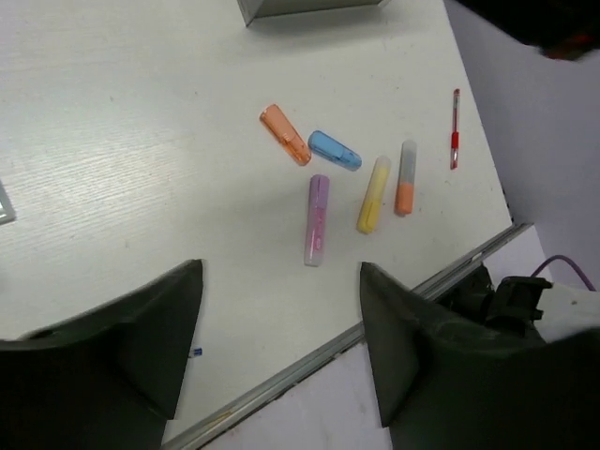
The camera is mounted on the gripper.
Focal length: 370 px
Who's closer to the camera, pixel [348, 120] or pixel [500, 140]?
Pixel [348, 120]
Pixel [561, 161] vs pixel [232, 41]: how much deeper into the scene is the first? (Unit: centimeters)
19.7 cm
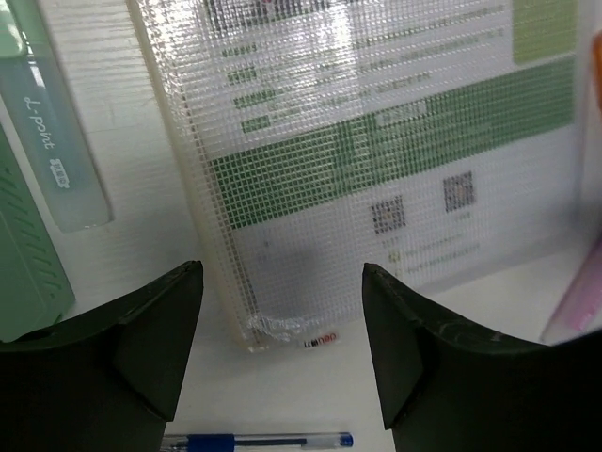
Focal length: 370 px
Who's closer to the camera, pixel [152, 371] or pixel [310, 425]?
Pixel [152, 371]
Pixel [435, 166] vs pixel [19, 36]: how much deeper into the scene is the first? (Unit: centimeters)
7.0 cm
